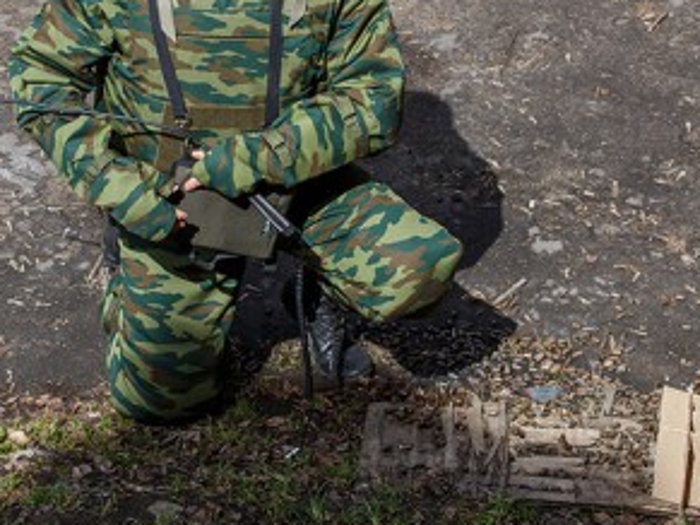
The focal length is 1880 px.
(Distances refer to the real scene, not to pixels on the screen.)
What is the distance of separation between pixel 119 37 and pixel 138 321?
2.91ft

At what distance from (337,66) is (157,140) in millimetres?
607

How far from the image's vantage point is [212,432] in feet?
20.3

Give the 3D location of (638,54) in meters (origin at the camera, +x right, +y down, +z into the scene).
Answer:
(1.27, -0.92, 8.25)

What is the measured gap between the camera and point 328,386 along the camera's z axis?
645 cm

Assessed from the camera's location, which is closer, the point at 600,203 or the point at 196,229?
the point at 196,229

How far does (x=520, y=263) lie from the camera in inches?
278

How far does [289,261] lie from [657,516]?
1874 millimetres

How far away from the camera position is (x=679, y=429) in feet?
19.2

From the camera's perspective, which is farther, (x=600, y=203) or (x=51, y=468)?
(x=600, y=203)

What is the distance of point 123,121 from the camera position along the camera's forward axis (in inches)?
230

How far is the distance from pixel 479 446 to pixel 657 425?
62cm

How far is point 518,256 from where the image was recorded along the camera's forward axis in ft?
23.2

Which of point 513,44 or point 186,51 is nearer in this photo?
point 186,51

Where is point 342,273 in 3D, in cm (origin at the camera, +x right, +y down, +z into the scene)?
(-2, 3, 593)

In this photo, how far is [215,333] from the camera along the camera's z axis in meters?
5.97

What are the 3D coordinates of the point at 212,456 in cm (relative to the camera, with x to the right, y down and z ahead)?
(-44, 63, 613)

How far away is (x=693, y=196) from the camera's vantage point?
7.41 m

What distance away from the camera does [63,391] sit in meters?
6.48

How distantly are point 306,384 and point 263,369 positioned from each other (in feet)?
0.87

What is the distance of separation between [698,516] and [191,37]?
2.15 meters
